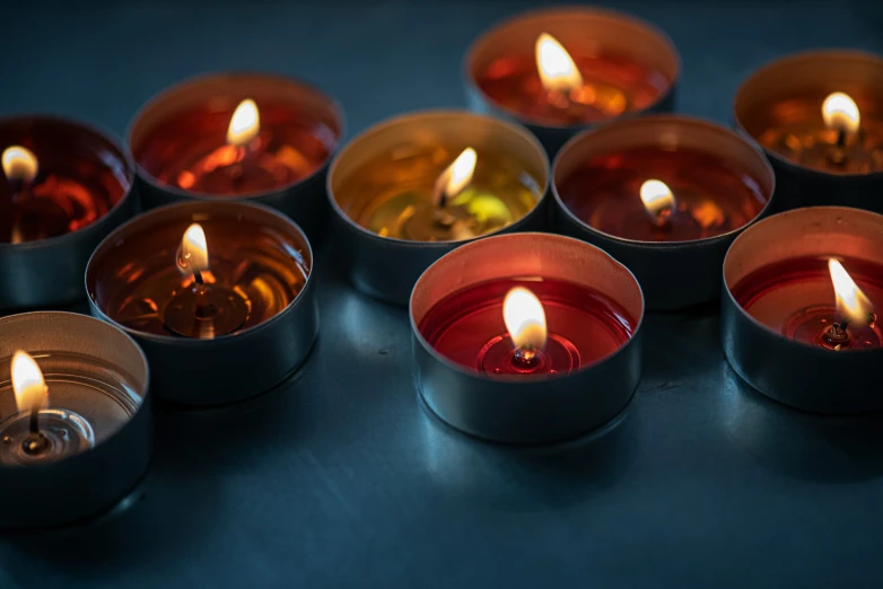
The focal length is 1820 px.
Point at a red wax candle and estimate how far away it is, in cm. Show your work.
Location: (495, 344)
Edge pixels: (420, 328), (635, 326)
Size in pixels = sqrt((635 - 420)**2 + (328 - 326)**2) = 215 px
Physical size ~ 3.6 cm
Distance from the camera = focal length * physical size / size in pixels = 1820 * 3.6 / 215 = 30.5 cm
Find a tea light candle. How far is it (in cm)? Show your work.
Location: (526, 337)
Edge pixels: (416, 337), (637, 335)
Size in pixels = sqrt((637 - 416)**2 + (337 - 335)**2) = 221 px
Physical size ~ 3.7 cm
Distance from the camera = focal length * physical size / size in pixels = 1820 * 3.7 / 221 = 30.5 cm
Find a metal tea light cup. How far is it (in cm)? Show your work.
Location: (527, 394)
Edge pixels: (421, 394), (640, 295)
Size in pixels = sqrt((640 - 421)**2 + (394 - 295)**2) = 240 px
Physical size ~ 3.9 cm
Distance from the camera = focal length * physical size / size in pixels = 1820 * 3.9 / 240 = 29.6 cm
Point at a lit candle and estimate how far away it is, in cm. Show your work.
Location: (210, 296)
Edge pixels: (93, 255), (316, 332)
Size in pixels = sqrt((316 - 93)**2 + (332 - 255)**2) = 236 px
Physical size ~ 4.1 cm
Distance from the camera = focal length * physical size / size in pixels = 1820 * 4.1 / 236 = 31.6 cm
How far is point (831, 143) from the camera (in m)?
0.34
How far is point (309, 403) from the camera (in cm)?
30.4
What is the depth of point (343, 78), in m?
0.37
